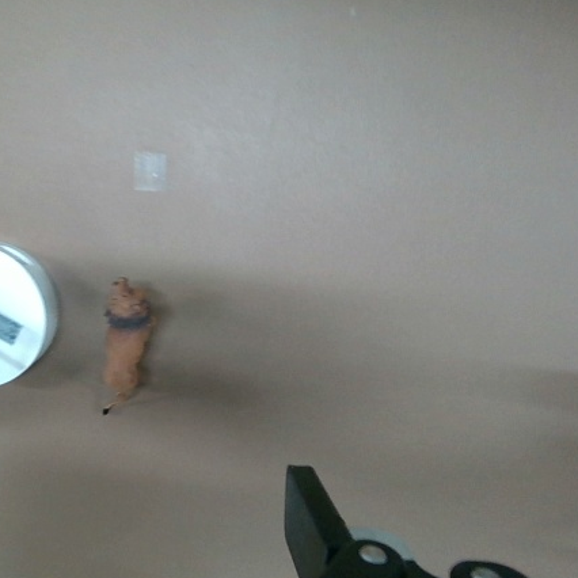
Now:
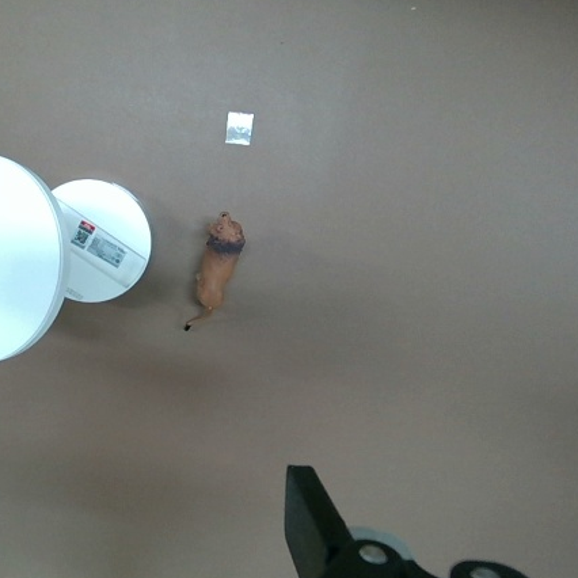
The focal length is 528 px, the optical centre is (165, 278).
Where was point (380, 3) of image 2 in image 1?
[309, 9]
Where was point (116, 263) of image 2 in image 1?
[10, 340]
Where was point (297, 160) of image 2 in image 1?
[223, 205]
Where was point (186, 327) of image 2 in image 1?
[104, 411]
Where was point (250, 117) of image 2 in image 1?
[161, 158]
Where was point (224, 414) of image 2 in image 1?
[160, 511]
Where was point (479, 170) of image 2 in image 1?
[455, 204]
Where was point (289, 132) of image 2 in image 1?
[210, 172]
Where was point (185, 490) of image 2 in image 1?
out of view
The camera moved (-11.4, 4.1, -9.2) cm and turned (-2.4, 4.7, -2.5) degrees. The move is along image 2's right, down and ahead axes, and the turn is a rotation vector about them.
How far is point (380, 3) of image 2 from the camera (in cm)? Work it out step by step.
In image 1: (309, 9)
Lens distortion: small
Without the rotation = (309, 9) rotated by (2.4, -4.7, 2.5) degrees = (278, -8)
Shift in x = 278 − 380 = -102 px
Pixels from centre = 278 − 165 = 113 px
Depth = (focal length × move right − pixels from centre × move ahead) / shift = (528 × (-11.4) − 113 × (-9.2)) / (-102) = (-6019.2 − (-1039.6)) / (-102) = -4979.6 / (-102) = 48.8 cm
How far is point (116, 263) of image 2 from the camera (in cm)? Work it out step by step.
In image 1: (10, 340)
Lens distortion: small
Without the rotation = (10, 340) rotated by (2.4, -4.7, 2.5) degrees = (-40, 311)
Shift in x = -40 − 116 = -156 px
Pixels from centre = -40 − 165 = -205 px
Depth = (focal length × move right − pixels from centre × move ahead) / shift = (528 × (-11.4) − (-205) × (-9.2)) / (-156) = (-6019.2 − 1886) / (-156) = -7905.2 / (-156) = 50.7 cm
